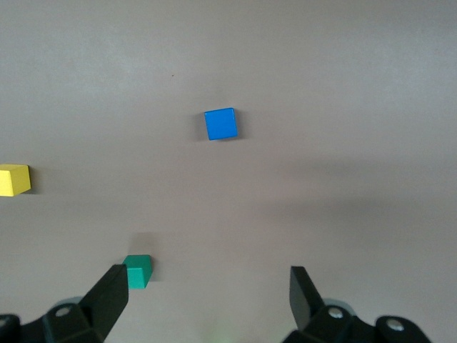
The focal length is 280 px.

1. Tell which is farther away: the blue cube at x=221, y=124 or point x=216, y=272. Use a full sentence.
Comparing the blue cube at x=221, y=124 with point x=216, y=272, the object at greater depth is point x=216, y=272.
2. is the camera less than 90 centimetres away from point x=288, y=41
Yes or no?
yes
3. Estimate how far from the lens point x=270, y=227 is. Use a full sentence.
Point x=270, y=227 sits 57.6 centimetres from the camera.
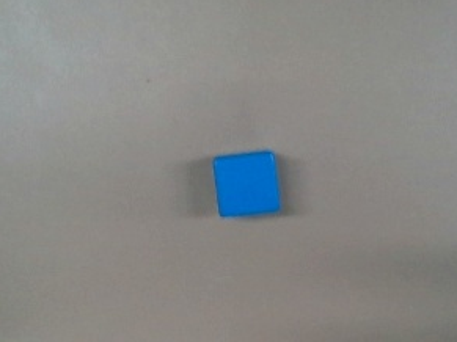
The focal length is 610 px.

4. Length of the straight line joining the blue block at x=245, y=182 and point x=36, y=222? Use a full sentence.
The Euclidean distance from the blue block at x=245, y=182 to point x=36, y=222 measures 20.1 centimetres.
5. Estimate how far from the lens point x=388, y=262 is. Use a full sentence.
The depth at point x=388, y=262 is 55.0 centimetres.
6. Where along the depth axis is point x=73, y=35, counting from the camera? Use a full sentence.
Point x=73, y=35 sits 53.7 centimetres from the camera.
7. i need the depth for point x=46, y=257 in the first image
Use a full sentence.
Point x=46, y=257 in the first image lies at roughly 59.5 centimetres from the camera.
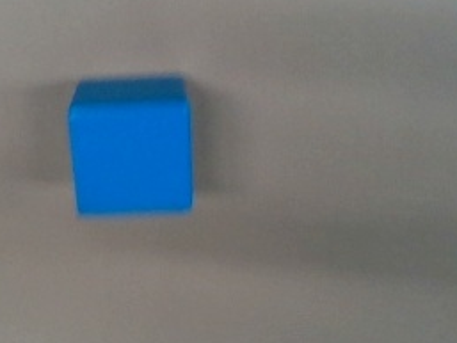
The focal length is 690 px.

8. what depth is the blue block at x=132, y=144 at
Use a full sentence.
From where the picture was taken, the blue block at x=132, y=144 is about 28.2 centimetres away.
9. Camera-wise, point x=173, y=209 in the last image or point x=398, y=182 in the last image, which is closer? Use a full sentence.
Of the two, point x=173, y=209 in the last image and point x=398, y=182 in the last image, the one nearest the camera is point x=173, y=209 in the last image.
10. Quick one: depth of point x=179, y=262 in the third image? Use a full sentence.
Along the camera's viewing axis, point x=179, y=262 in the third image is 36.2 centimetres out.
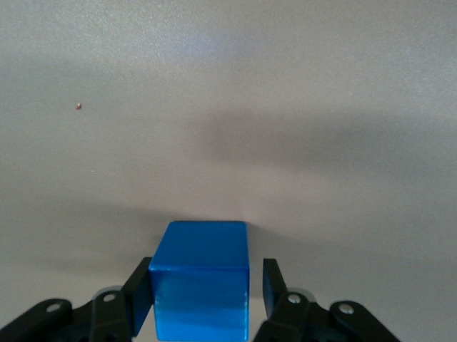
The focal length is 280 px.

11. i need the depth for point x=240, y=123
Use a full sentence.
Point x=240, y=123 is at a depth of 16.1 centimetres.
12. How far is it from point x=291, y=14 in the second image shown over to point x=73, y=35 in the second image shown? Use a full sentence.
From point x=291, y=14 in the second image shown to point x=73, y=35 in the second image shown it is 18.9 centimetres.
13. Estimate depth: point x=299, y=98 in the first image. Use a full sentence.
Point x=299, y=98 in the first image is at a depth of 51.2 centimetres.
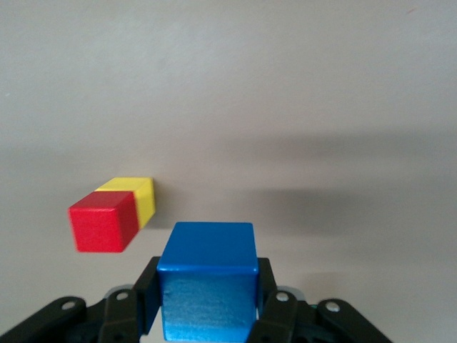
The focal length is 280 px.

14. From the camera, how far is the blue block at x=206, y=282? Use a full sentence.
From where the picture was taken, the blue block at x=206, y=282 is about 13.5 centimetres away.
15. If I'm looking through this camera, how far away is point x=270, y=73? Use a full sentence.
The range from the camera to point x=270, y=73 is 30.5 centimetres.
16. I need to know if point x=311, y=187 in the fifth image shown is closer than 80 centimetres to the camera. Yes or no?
yes
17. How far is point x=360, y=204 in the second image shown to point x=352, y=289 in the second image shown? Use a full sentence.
The actual distance between point x=360, y=204 in the second image shown and point x=352, y=289 in the second image shown is close to 7.9 centimetres.
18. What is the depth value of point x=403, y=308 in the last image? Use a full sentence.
The depth of point x=403, y=308 in the last image is 38.2 centimetres.
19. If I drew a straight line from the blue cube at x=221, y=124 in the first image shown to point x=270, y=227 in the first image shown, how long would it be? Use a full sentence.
The real-world distance between the blue cube at x=221, y=124 in the first image shown and point x=270, y=227 in the first image shown is approximately 24.4 centimetres.
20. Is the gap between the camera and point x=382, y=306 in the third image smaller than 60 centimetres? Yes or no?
yes
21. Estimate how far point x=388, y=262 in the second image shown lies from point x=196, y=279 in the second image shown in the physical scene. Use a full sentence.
The straight-line distance between point x=196, y=279 in the second image shown and point x=388, y=262 in the second image shown is 17.6 centimetres.
